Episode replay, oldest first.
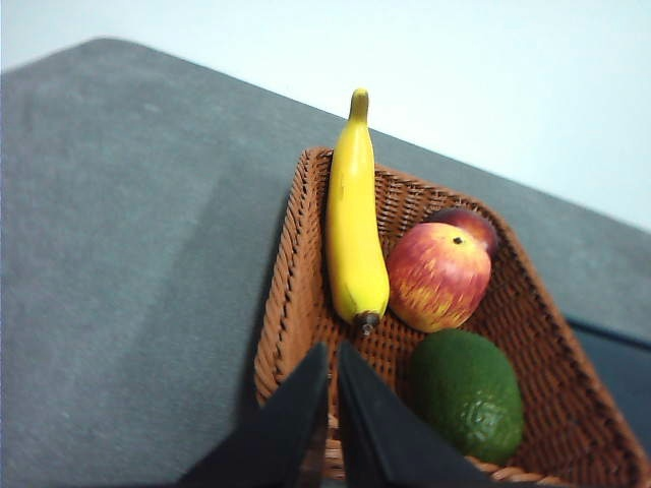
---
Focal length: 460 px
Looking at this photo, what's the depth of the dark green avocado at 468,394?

225 millimeters.

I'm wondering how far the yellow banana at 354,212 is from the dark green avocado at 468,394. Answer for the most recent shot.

156 millimeters.

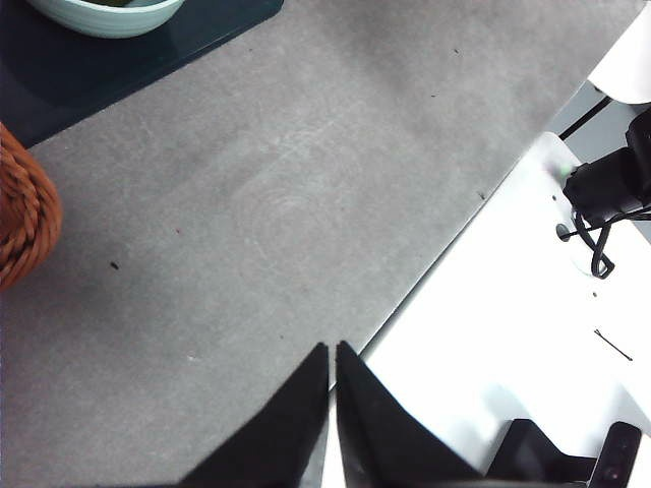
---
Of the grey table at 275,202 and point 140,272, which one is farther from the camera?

The grey table at 275,202.

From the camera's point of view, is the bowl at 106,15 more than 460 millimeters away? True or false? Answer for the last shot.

False.

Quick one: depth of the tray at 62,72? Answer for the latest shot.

294 millimeters.

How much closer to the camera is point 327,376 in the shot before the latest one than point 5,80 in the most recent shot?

175 millimeters.

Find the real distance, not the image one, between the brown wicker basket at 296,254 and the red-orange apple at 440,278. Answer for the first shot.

99 millimeters.

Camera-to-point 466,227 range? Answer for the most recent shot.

417 millimeters.

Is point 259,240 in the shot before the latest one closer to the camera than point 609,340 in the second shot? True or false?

True.

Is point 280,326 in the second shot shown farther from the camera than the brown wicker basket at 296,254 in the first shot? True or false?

True.

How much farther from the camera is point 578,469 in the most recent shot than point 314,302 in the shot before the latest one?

68 millimeters.

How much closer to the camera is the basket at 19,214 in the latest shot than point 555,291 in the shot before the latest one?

280 millimeters.

